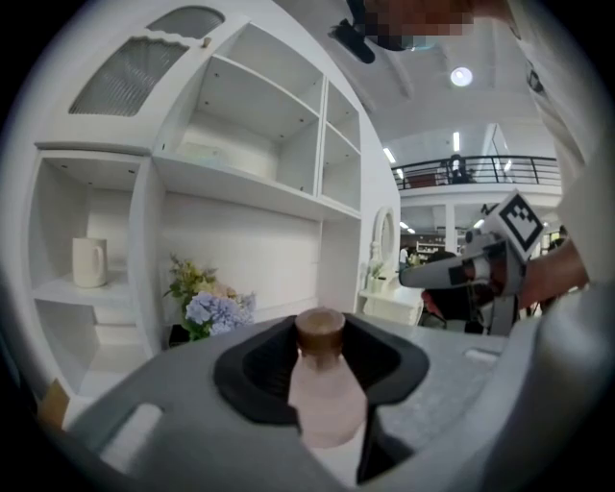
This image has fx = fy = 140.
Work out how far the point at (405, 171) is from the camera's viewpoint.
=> around 412.9 cm
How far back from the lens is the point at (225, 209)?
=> around 48.3 cm
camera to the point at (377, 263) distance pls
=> around 120.3 cm
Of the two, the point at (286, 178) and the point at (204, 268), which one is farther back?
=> the point at (286, 178)
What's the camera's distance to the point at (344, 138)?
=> around 54.8 cm
